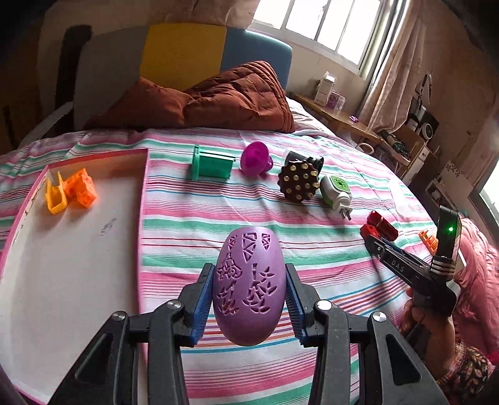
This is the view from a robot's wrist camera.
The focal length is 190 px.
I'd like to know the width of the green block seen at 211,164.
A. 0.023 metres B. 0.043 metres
B

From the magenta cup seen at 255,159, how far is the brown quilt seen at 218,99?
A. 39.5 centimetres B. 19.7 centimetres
B

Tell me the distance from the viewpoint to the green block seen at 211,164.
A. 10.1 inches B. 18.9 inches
A

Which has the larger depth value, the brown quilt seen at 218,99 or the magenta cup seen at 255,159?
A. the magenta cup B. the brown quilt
B

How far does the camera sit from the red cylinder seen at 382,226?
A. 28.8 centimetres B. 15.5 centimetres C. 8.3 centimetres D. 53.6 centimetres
A

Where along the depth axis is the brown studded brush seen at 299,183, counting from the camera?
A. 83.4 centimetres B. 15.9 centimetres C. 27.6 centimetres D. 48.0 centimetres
C

